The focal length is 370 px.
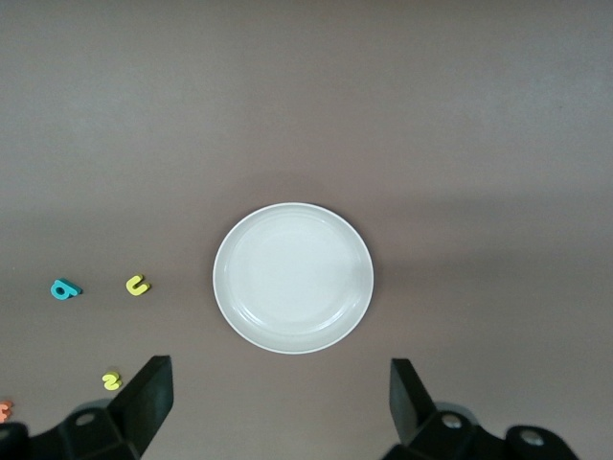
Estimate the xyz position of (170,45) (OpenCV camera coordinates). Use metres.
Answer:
(-0.159, -0.213, 0.421)

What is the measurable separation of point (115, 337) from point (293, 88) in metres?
0.404

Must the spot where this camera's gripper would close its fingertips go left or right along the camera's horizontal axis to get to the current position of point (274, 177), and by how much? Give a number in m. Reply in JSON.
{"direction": "left", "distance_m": 0.031}

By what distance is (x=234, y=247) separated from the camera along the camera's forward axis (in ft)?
1.510

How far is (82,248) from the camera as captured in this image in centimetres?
47.5

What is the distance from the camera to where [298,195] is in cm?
45.8

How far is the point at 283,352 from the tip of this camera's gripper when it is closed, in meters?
0.335

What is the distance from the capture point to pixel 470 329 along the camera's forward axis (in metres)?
0.496

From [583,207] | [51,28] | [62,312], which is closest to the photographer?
[51,28]

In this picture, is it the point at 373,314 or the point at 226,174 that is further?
the point at 373,314

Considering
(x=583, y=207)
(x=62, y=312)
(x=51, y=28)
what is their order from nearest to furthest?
(x=51, y=28), (x=583, y=207), (x=62, y=312)

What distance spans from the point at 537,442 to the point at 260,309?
1.360 feet

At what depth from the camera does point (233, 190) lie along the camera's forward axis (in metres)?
0.457

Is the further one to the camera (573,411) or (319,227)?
(573,411)

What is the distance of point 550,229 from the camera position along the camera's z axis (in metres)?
0.466

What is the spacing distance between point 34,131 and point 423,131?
0.467m

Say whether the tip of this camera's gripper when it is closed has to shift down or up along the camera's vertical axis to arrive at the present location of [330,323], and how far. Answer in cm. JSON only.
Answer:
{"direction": "down", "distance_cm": 6.1}

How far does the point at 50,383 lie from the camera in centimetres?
52.0

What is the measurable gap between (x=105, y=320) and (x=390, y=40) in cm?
50.5

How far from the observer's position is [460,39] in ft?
1.371

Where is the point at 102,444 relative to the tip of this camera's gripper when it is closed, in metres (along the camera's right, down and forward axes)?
(-0.043, -0.005, -0.069)

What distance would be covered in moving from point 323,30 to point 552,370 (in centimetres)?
53.7

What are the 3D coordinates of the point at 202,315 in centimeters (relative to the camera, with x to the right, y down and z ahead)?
(-14.2, 11.3, 49.5)

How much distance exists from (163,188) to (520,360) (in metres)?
0.527

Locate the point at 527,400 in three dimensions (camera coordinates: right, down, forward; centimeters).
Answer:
(30.8, 23.8, 51.8)

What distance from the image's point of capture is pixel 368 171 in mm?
451
